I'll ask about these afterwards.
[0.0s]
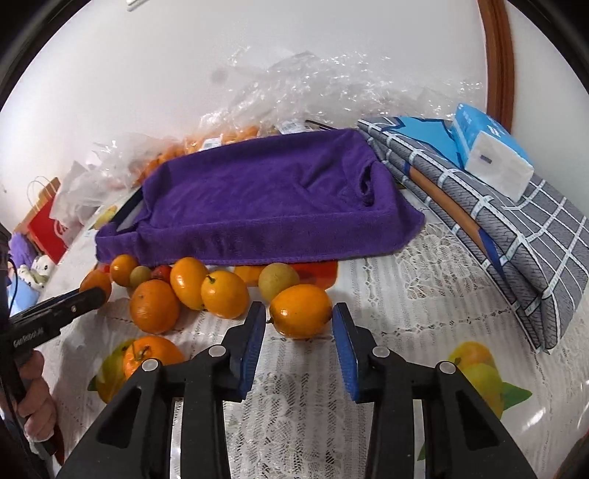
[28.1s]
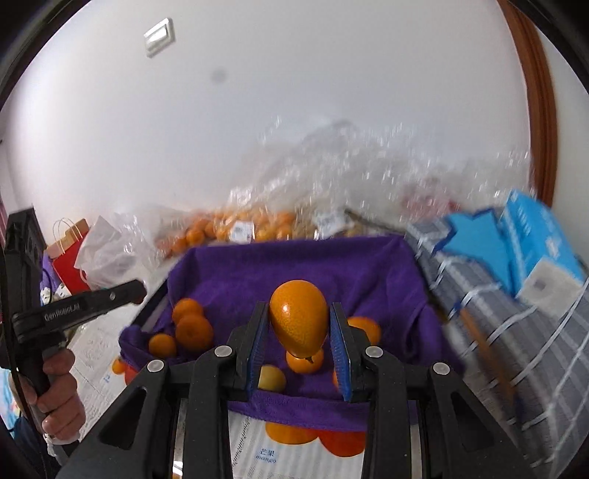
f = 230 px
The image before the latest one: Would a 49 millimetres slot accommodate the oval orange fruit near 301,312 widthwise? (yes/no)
yes
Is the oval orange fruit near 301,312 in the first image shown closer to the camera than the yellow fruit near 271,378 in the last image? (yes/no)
yes
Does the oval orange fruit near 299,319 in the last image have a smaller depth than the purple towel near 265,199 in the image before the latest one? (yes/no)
yes
